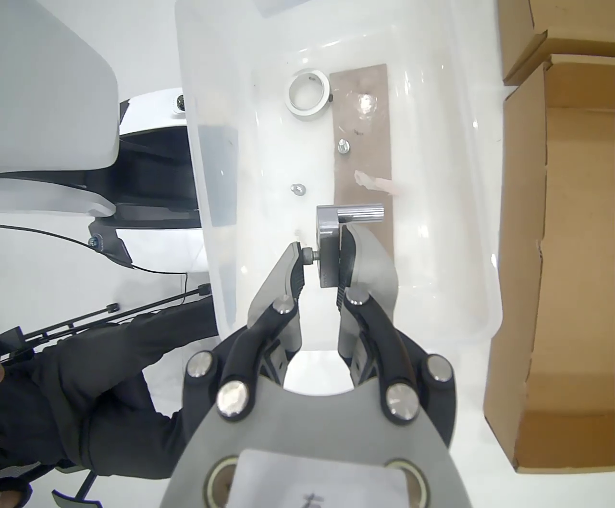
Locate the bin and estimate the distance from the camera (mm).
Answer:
(192, 145), 172 mm

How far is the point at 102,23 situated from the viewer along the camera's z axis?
1085 millimetres

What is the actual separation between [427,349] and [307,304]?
0.135 m

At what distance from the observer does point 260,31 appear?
222 millimetres

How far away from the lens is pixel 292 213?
259mm

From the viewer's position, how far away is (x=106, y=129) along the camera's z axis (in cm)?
26.1

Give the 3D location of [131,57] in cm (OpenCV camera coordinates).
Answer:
(-96.9, -96.3, 108.3)

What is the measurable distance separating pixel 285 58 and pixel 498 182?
255 mm

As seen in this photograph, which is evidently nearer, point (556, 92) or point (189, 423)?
point (189, 423)

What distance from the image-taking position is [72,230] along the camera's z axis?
1.312 m

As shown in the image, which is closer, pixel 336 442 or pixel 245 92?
pixel 336 442

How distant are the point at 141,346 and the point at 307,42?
32.95 inches

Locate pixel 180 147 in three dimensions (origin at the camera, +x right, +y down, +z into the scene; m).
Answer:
(-0.421, -0.297, 0.691)

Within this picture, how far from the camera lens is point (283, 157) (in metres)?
0.256

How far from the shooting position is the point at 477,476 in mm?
244

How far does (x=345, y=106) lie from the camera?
23.9 cm

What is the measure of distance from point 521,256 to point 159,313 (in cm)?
89.0

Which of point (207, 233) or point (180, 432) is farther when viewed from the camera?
point (180, 432)
